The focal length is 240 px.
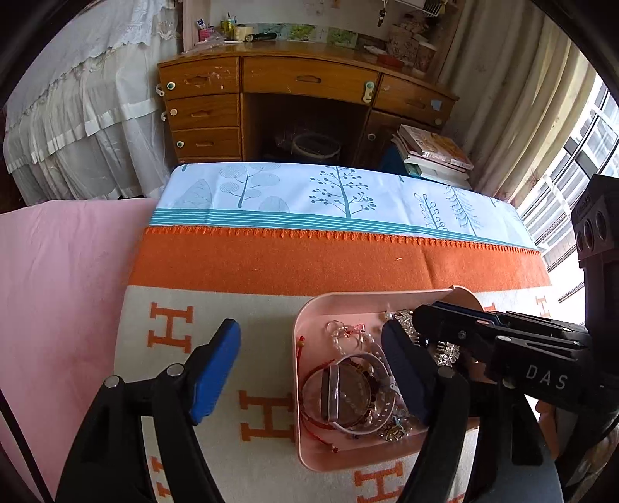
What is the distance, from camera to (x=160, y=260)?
0.703 feet

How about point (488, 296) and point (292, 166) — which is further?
point (292, 166)

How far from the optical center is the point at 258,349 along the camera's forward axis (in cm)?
18.6

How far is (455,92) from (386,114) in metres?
0.362

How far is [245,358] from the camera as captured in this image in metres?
0.181

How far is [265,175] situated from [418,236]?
0.693 feet

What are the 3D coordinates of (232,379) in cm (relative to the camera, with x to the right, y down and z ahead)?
(-6.1, 9.5, 17.0)

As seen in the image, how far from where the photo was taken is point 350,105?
840mm

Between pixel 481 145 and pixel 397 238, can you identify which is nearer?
pixel 397 238

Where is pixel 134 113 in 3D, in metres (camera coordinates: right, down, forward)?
(-0.704, -0.601, 0.623)

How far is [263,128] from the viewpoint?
104.9 centimetres

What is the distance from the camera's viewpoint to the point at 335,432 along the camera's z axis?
15.5cm

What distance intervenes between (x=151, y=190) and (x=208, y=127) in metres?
0.431

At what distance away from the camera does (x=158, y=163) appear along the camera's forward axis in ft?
3.052

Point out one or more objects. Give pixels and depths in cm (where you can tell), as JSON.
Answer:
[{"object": "blanket", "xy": [271, 267], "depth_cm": 22.7}, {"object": "pink tray", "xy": [306, 387], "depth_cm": 17.1}, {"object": "pink bed", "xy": [58, 290]}, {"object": "wooden desk", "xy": [306, 101], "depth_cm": 100.0}, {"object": "white watch", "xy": [348, 391], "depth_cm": 16.8}, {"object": "red cord bracelet", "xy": [315, 422]}]

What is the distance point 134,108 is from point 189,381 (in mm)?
1078

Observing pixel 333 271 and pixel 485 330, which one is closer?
pixel 485 330

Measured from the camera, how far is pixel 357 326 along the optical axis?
204mm
